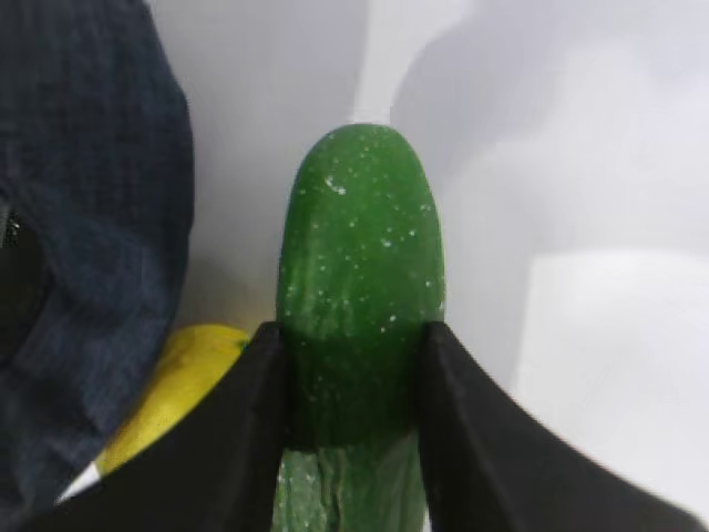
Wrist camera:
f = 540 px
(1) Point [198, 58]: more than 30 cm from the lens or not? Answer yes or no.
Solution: no
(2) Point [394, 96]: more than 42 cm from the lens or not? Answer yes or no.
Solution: no
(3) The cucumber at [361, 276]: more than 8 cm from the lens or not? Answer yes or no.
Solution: yes
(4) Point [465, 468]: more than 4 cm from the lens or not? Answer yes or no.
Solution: yes
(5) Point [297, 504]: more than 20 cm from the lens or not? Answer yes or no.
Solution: no
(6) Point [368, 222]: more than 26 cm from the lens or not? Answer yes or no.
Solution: no
